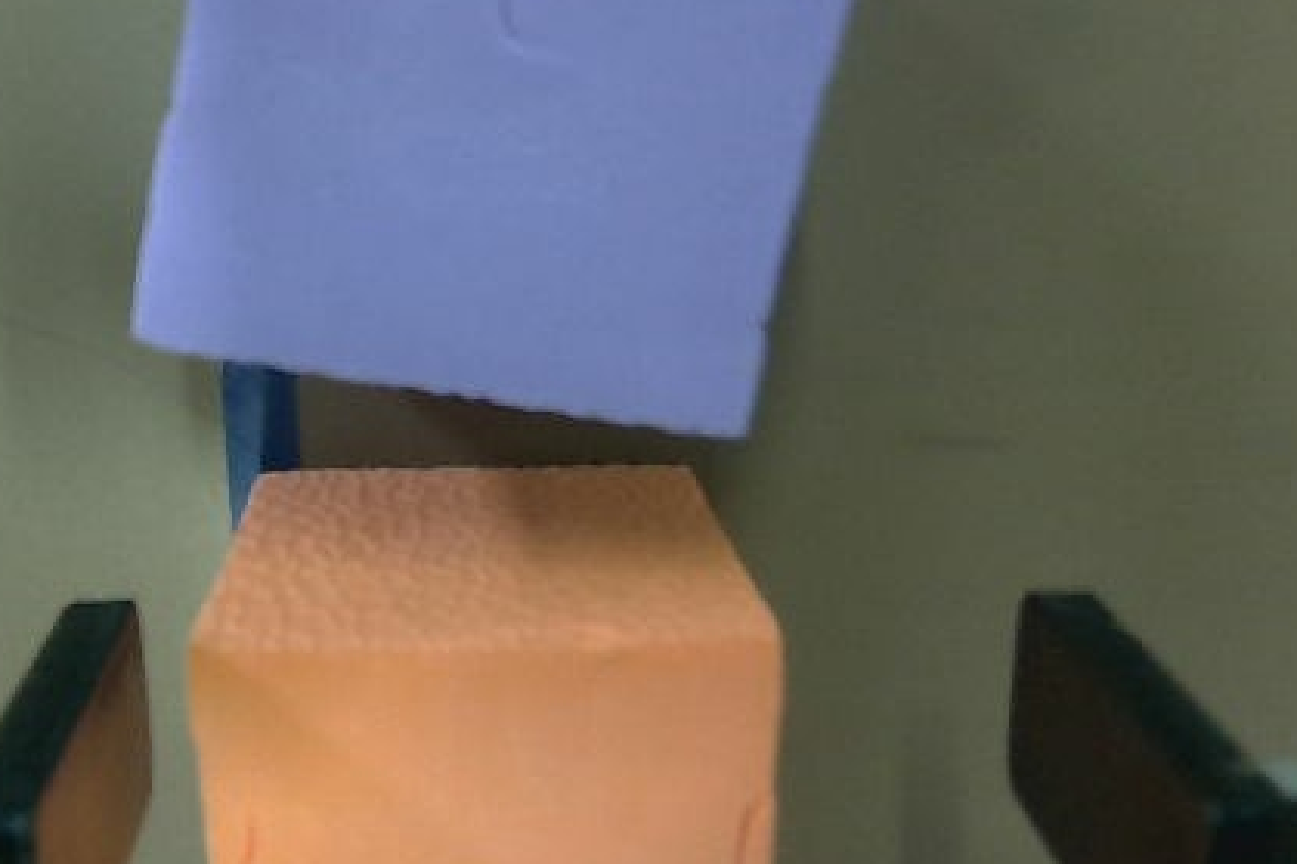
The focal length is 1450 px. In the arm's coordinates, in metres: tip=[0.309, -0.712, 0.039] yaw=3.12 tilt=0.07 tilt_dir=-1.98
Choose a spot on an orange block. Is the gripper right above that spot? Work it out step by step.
Orange block: pixel (487, 692)
Where the gripper would land: (578, 628)
Gap right in the picture ≈ -0.010 m
Gap up in the picture ≈ -0.001 m
Picture right, in the arm's axes = (cos(yaw), sin(yaw)) = (cos(3.12), sin(3.12)) = (-1.000, 0.022)
Picture up, in the arm's axes = (-sin(yaw), cos(yaw)) = (-0.022, -1.000)
Move = gap right * picture right + gap up * picture up = -0.010 * (-1.000, 0.022) + (-0.001) * (-0.022, -1.000) = (0.010, 0.001) m
New position = tip + move = (0.309, -0.712) + (0.010, 0.001) = (0.319, -0.711) m
Length of the move = sqrt(0.010^2 + 0.001^2) = 0.010 m
Lined up (within 0.02 m)? 0.010 < 0.02, so yes
